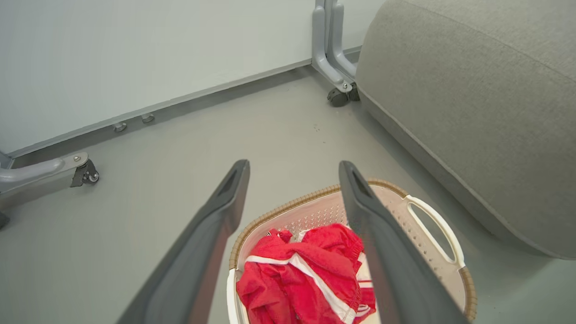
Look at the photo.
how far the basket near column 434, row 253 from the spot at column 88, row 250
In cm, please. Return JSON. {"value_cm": 67.9}
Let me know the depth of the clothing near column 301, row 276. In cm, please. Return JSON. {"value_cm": 32.4}
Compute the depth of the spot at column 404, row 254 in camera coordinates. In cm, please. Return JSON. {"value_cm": 6.6}
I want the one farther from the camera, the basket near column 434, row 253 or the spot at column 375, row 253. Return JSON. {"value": "basket near column 434, row 253"}
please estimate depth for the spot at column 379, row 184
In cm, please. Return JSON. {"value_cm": 37.3}
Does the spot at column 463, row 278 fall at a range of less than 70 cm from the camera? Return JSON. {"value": true}
